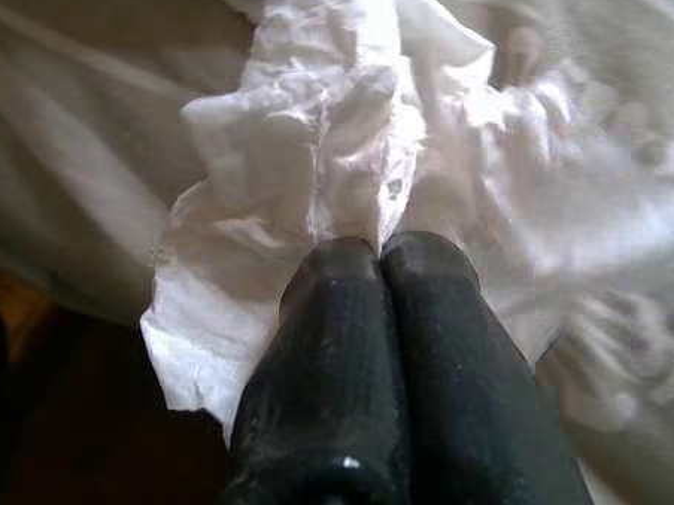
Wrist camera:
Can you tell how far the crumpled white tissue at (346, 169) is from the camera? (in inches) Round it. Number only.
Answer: 4
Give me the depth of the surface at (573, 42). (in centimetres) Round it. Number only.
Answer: 11
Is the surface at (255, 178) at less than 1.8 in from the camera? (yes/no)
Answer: no
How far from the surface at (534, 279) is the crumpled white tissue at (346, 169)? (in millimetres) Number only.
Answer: 42
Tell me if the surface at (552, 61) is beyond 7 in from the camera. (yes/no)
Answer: no
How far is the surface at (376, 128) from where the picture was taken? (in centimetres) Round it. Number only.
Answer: 10
